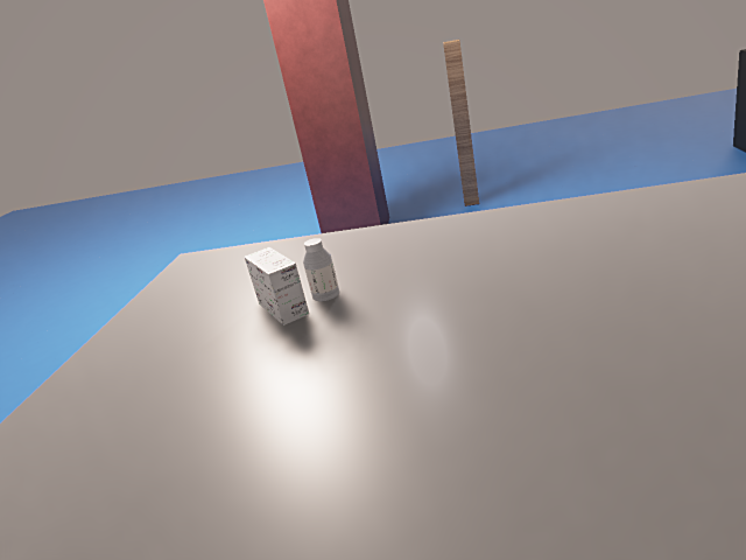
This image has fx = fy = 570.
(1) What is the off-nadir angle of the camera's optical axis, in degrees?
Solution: 66
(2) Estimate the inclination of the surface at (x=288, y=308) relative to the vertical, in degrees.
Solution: 0
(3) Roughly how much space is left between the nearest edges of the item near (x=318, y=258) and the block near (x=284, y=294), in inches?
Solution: 1
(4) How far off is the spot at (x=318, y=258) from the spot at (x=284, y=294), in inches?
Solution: 3
